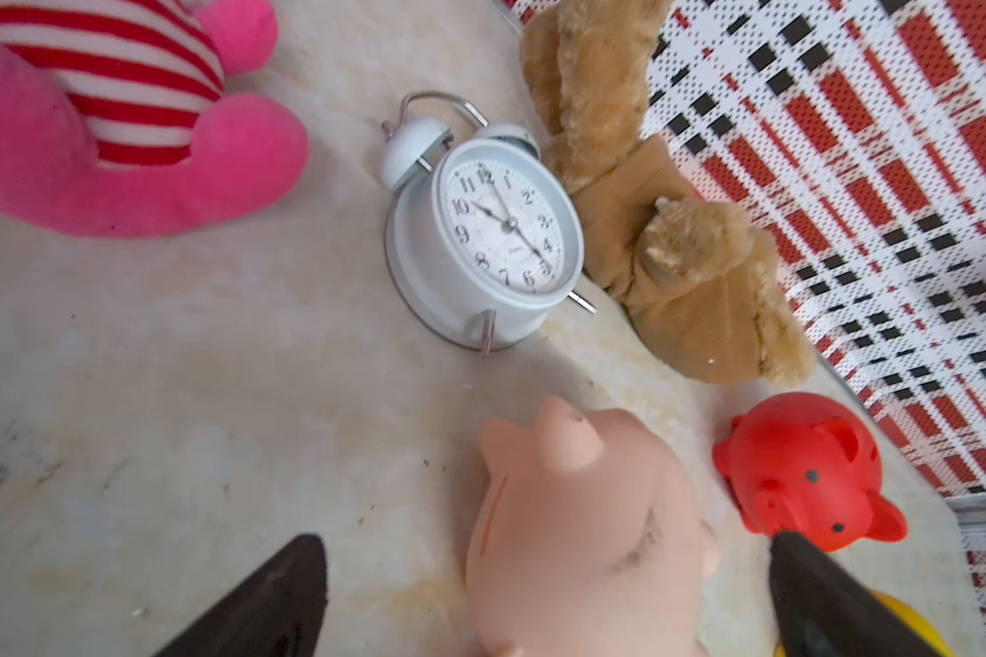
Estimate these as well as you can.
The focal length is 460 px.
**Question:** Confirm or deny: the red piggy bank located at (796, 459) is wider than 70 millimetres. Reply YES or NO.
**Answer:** YES

